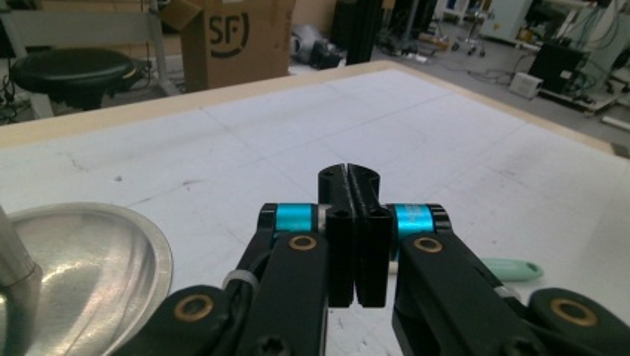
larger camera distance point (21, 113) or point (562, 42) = Point (562, 42)
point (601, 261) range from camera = 0.26 meters
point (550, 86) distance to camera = 2.83 meters
